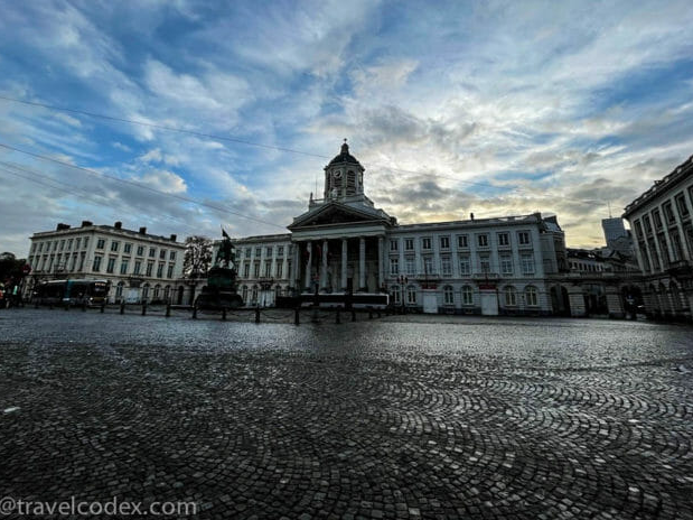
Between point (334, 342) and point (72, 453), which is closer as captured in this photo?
point (72, 453)

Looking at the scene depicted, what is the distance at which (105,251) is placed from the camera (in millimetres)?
54535

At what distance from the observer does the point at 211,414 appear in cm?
390

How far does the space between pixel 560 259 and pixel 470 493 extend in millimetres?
58012

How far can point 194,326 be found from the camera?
14998mm

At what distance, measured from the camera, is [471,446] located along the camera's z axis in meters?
3.25

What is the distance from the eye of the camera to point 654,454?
325cm

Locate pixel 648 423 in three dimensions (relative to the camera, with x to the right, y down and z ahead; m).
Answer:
(3.81, 2.07, 4.11)

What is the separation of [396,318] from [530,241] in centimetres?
2436

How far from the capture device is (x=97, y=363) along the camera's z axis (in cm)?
642

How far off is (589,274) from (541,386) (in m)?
41.5

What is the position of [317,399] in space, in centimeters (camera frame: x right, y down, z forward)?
(-45, 209, 463)

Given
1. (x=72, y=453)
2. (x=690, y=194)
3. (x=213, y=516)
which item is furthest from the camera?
(x=690, y=194)

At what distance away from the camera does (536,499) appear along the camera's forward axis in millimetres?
2401

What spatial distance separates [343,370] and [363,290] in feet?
119

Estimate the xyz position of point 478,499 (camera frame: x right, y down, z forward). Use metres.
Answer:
(0.97, 1.78, 2.35)

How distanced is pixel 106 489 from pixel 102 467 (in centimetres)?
36

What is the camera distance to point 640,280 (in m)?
36.3

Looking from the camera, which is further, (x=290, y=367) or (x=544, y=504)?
(x=290, y=367)

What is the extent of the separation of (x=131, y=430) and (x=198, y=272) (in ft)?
221

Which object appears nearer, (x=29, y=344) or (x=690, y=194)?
(x=29, y=344)

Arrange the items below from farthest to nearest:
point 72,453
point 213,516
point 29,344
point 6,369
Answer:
point 29,344 > point 6,369 > point 72,453 > point 213,516

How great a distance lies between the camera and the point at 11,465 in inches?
96.6
